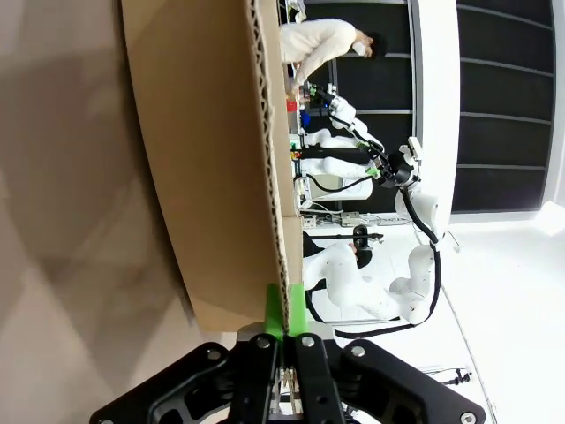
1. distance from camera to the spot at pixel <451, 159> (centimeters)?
About 454.9 cm.
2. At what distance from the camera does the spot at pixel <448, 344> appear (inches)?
Around 112.8 in.
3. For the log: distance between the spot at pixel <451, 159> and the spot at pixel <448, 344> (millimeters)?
Roughly 2969 mm.
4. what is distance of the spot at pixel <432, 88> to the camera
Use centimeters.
Approximately 409.1 cm.
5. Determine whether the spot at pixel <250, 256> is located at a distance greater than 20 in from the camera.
no
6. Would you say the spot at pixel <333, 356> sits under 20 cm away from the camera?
yes
